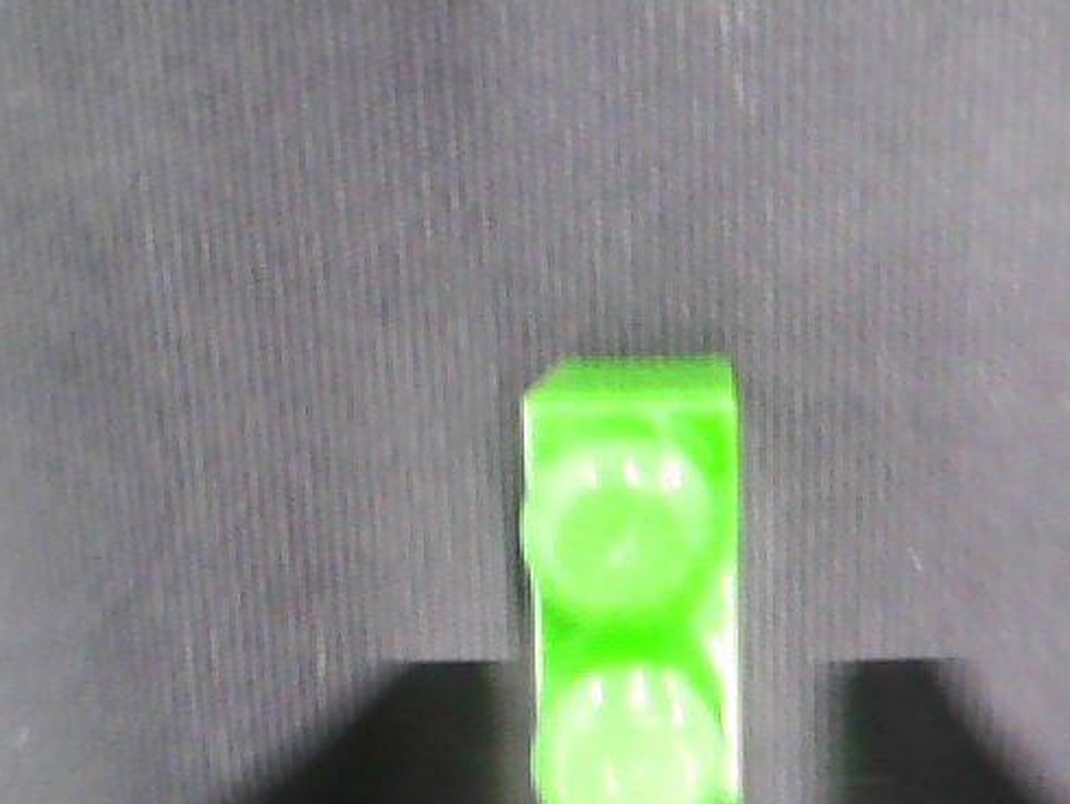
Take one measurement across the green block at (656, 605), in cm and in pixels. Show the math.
Actual size ≈ 3.0 cm
Opposite edges: (534, 607), (735, 605)
Size in the image = √((735 − 534)² + (607 − 605)²) = 201 px
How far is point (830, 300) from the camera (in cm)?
18.0
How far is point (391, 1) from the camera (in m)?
0.174
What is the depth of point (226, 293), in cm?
18.6
